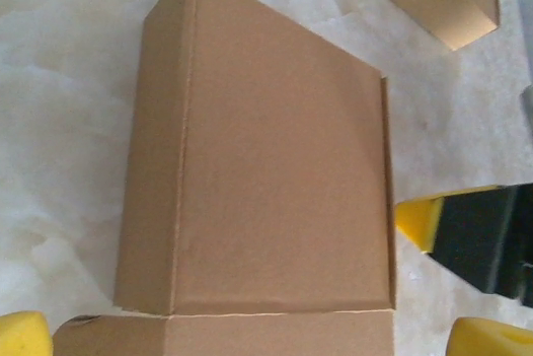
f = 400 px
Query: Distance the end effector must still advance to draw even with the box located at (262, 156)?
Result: 104 mm
